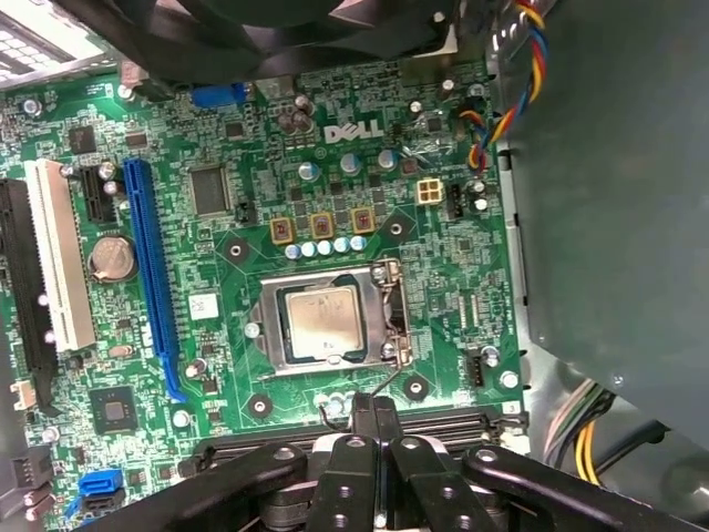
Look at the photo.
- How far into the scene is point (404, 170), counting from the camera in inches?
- 7.7 inches
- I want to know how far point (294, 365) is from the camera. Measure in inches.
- 8.1 inches
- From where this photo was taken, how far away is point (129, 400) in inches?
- 8.4 inches
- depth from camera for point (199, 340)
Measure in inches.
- 8.3 inches
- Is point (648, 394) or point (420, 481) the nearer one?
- point (420, 481)
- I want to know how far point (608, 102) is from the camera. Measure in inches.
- 4.8 inches
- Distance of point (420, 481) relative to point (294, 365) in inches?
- 4.8 inches
